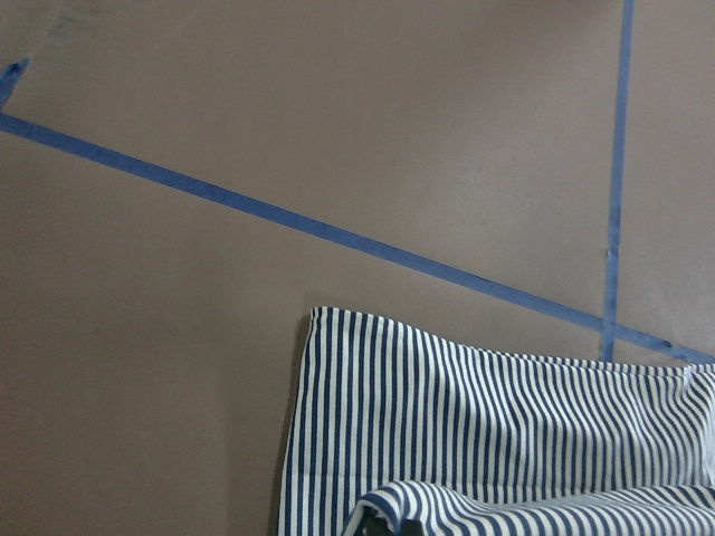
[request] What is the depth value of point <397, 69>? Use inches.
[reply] 14.5 in
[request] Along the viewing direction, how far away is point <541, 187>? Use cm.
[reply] 37.0 cm
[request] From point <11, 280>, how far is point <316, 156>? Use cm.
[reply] 18.3 cm
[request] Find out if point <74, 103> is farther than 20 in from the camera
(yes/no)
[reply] no
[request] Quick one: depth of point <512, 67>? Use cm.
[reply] 39.5 cm
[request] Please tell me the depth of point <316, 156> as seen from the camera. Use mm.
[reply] 332 mm
